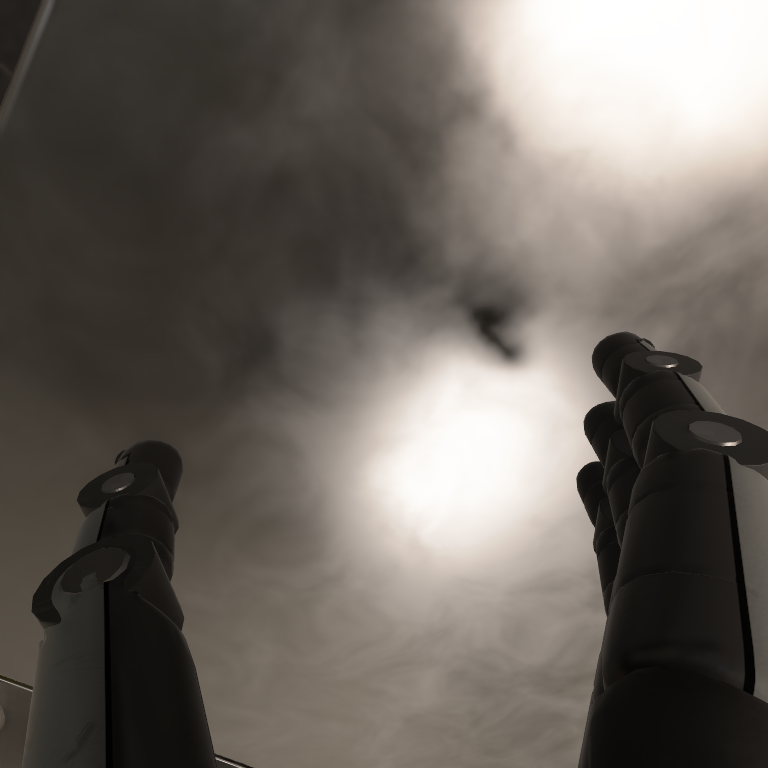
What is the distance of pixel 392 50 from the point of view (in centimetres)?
13.4

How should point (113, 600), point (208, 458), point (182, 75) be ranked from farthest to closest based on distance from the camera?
point (208, 458)
point (182, 75)
point (113, 600)

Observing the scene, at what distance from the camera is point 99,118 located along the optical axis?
0.14 meters

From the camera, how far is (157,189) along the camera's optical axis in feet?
0.49

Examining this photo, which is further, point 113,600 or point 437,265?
point 437,265

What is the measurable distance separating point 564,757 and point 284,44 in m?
0.48

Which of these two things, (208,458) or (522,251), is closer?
(522,251)

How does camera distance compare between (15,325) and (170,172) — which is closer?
(170,172)

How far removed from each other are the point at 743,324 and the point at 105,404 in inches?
11.19

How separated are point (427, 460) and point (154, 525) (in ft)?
0.42

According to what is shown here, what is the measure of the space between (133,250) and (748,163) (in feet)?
0.77

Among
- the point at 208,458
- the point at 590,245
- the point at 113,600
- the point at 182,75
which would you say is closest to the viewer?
the point at 113,600

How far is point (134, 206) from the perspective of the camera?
15.2 centimetres

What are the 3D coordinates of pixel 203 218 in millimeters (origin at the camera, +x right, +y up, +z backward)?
(-68, 63, -154)

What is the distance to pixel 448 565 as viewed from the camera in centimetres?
23.2

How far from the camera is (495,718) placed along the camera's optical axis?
0.972 feet

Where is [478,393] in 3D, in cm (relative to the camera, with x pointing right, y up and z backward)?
(4.3, -0.4, -18.7)

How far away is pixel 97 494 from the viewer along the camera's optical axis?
4.18 inches

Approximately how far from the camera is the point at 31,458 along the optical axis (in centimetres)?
19.7

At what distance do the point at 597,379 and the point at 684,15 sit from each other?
0.13 metres

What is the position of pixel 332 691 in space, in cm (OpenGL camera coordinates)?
(-3.5, -21.0, -27.9)

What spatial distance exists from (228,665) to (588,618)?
0.23 metres

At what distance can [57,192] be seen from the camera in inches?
5.89
